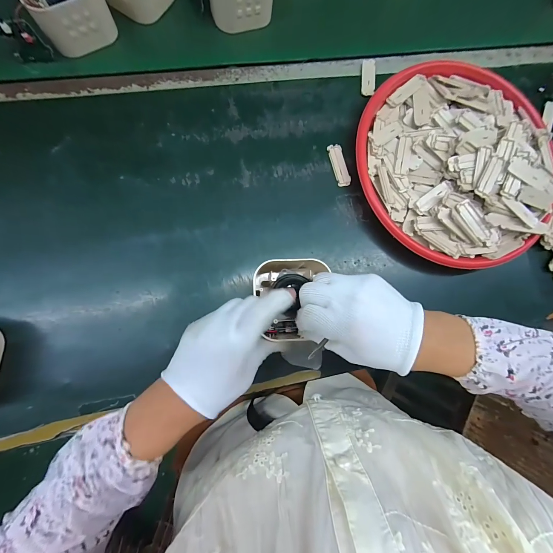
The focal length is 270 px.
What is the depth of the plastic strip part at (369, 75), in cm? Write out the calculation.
Edges: (368, 59), (368, 96)
True size ~ 5.5 cm
Size in pixels = 96 - 59 = 37 px
Distance from the camera = focal length * true size / size in pixels = 270 * 5.5 / 37 = 40.1 cm
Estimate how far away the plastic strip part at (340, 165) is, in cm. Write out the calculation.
Edges: (332, 144), (345, 186)
True size ~ 6.2 cm
Size in pixels = sqrt((345 - 332)**2 + (186 - 144)**2) = 44 px
Distance from the camera = focal length * true size / size in pixels = 270 * 6.2 / 44 = 38.0 cm
